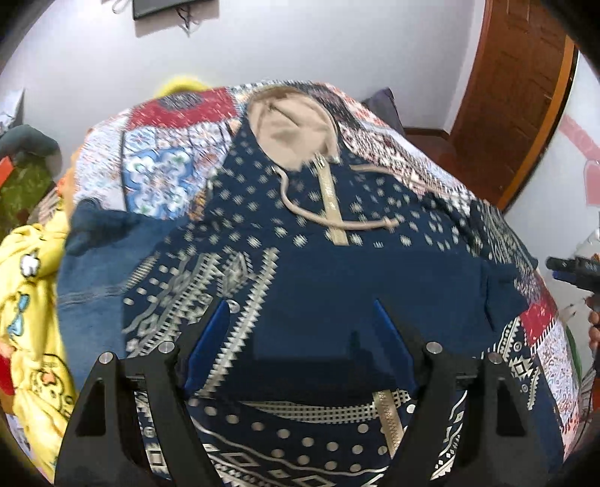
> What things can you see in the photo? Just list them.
Patterned navy hoodie, patchwork bedspread, denim garment, yellow cartoon-print cloth, wooden door, black gripper
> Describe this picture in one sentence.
A black two-jawed gripper is held over a navy patterned hooded top laid out on a bed with a patchwork cover, with other clothes beside it and a brown wooden door behind.
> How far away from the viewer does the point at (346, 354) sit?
15.9 centimetres
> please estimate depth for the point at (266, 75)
94.4 centimetres
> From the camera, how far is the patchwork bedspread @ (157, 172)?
30.9 centimetres
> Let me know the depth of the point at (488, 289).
19.5 centimetres
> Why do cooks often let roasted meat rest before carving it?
Resting helps the meat keep more of its juices when it is cut.
